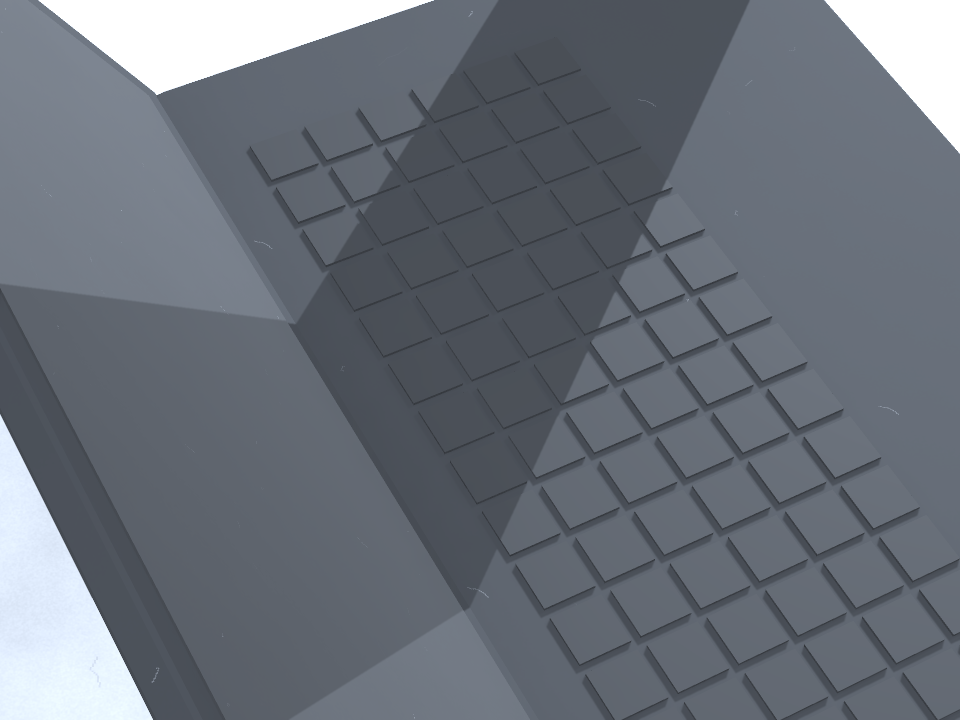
1. does the camera sit more than 50 cm from the spot at (x=539, y=79)
A. Yes
B. No
A
2. does the camera sit more than 40 cm from the laptop located at (x=496, y=365)
A. No
B. Yes
B
3. does the camera sit more than 100 cm from the spot at (x=552, y=505)
A. No
B. Yes
A
4. does the camera sit more than 70 cm from the spot at (x=144, y=594)
A. No
B. Yes
A
5. does the camera sit more than 100 cm from the spot at (x=626, y=448)
A. Yes
B. No
B
6. does the camera sit more than 110 cm from the spot at (x=648, y=218)
A. Yes
B. No
B
7. Depth of the spot at (x=325, y=355) from the viewer?
A. 63.1 cm
B. 34.2 cm
C. 18.6 cm
D. 10.1 cm
A
